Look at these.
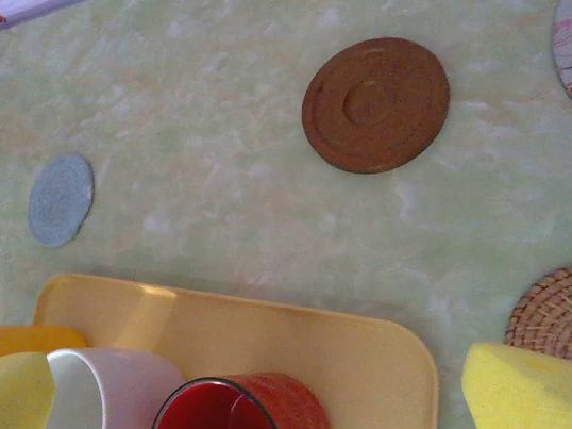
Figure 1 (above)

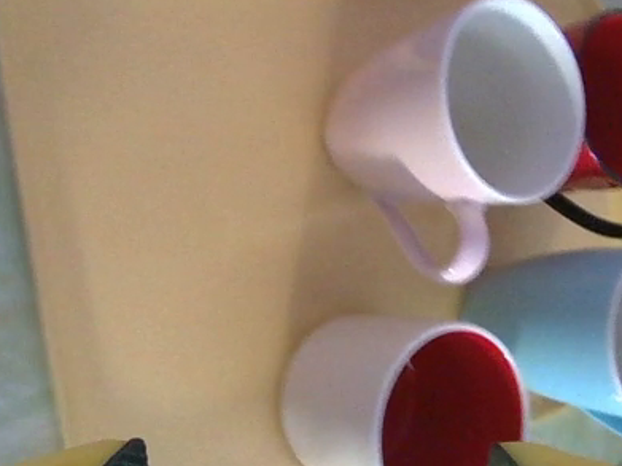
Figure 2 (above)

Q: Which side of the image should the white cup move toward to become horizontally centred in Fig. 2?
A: Left.
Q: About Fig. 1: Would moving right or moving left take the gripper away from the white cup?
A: Right.
